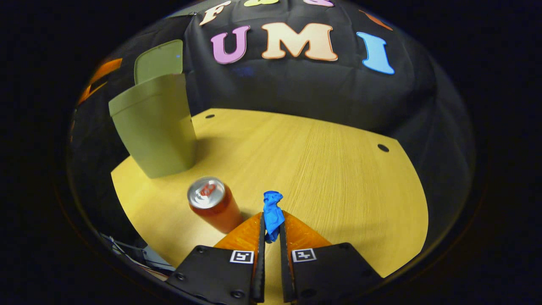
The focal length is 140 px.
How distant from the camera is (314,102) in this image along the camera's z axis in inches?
21.70

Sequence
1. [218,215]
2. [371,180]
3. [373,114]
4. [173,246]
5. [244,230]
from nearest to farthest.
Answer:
1. [244,230]
2. [218,215]
3. [173,246]
4. [371,180]
5. [373,114]

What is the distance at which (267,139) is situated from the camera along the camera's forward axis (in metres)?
0.435

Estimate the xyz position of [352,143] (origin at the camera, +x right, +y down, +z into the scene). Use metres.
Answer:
(0.295, -0.088, 0.413)

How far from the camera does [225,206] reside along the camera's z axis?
0.148 m

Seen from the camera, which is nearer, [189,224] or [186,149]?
[189,224]

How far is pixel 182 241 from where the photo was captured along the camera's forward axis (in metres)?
0.182

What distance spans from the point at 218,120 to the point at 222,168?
387mm

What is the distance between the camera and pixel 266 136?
0.451 m

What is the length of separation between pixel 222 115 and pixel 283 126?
343 mm

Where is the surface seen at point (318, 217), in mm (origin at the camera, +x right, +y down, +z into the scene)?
(91, 103, 221)

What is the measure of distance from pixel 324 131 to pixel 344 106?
20.3 cm

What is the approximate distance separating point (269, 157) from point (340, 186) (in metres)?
0.193

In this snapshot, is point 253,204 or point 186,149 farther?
point 186,149

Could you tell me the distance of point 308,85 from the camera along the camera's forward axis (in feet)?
1.666

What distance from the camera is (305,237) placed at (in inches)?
3.69

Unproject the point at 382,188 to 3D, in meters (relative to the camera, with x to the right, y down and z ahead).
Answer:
(0.288, 0.062, 0.252)

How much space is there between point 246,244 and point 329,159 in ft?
1.086

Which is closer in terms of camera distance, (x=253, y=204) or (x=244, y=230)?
(x=244, y=230)

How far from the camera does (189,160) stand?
334 mm

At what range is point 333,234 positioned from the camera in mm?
190

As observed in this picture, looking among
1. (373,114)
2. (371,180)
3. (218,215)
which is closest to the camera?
(218,215)

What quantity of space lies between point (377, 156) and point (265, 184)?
38.4 cm
